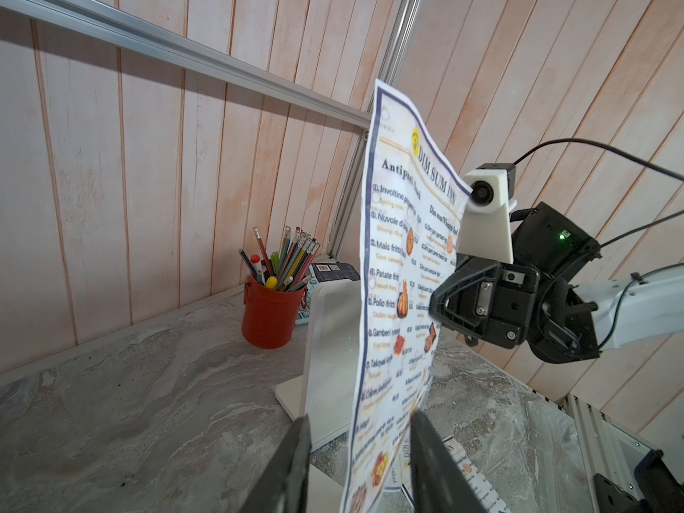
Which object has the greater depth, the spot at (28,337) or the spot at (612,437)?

The spot at (612,437).

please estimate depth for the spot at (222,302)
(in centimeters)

56.9 centimeters.

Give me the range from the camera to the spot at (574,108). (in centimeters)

56.5 centimeters.

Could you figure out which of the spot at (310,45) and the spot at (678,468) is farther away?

The spot at (310,45).

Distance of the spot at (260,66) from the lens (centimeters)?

48.7 centimeters.

